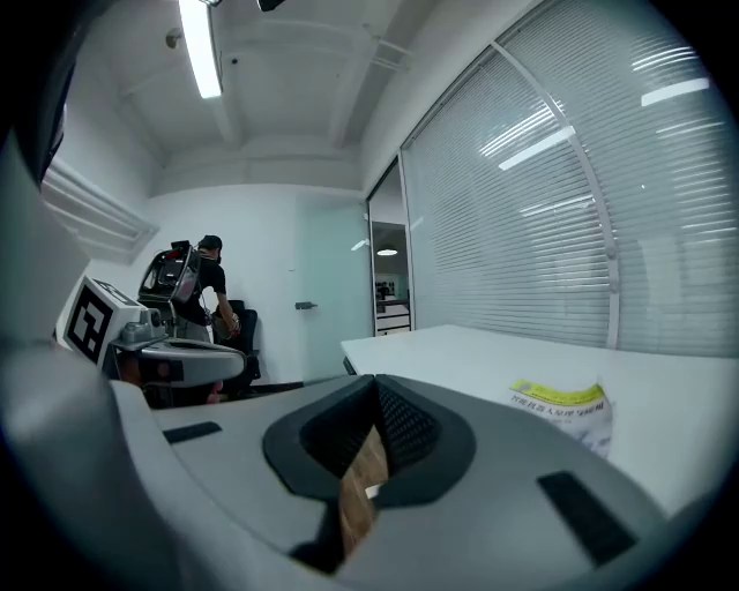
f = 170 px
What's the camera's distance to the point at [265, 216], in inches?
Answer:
65.9 in.
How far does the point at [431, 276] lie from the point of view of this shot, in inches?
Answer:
41.7 in.
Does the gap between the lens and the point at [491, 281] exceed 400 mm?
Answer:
Yes.
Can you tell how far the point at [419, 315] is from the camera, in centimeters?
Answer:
117.7 cm.
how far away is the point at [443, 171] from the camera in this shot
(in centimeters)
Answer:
88.1 cm.
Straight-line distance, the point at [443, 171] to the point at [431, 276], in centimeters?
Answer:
64.9 cm.
